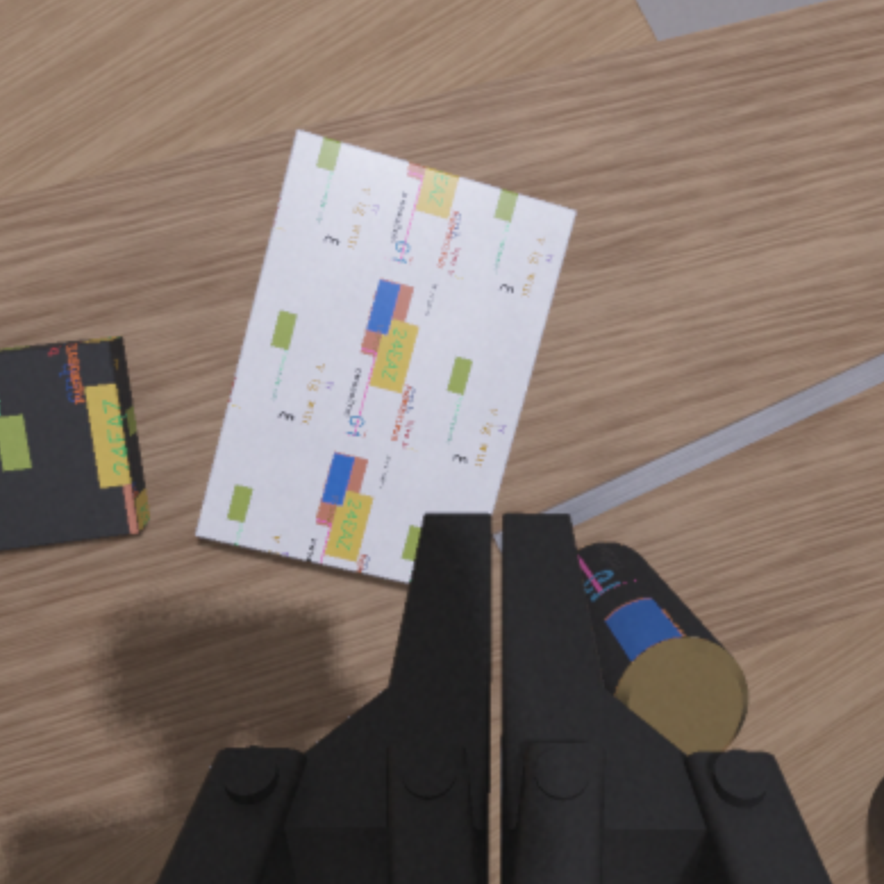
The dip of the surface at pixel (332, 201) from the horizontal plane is 0 deg.
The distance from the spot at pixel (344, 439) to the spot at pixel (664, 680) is 16.1cm.
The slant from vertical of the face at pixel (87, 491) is 90 deg.
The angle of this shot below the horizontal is 78 deg.
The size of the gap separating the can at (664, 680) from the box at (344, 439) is 5.0cm.
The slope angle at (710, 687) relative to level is 0 deg.
